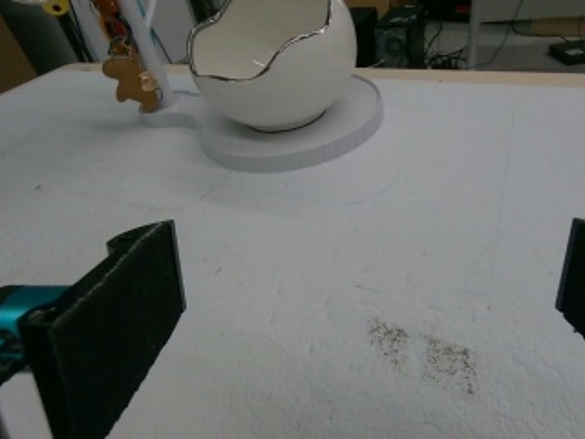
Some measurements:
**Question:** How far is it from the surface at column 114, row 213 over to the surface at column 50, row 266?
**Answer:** ~56mm

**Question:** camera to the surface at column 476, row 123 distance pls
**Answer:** ~309mm

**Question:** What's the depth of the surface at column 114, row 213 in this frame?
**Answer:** ~310mm

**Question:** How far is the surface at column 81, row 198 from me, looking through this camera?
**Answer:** ~335mm

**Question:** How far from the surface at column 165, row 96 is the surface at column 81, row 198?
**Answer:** ~139mm

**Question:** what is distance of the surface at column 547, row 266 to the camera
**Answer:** ~194mm

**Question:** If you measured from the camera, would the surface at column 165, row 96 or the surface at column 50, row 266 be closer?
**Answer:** the surface at column 50, row 266

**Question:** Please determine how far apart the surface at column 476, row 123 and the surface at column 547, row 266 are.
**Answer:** ~155mm

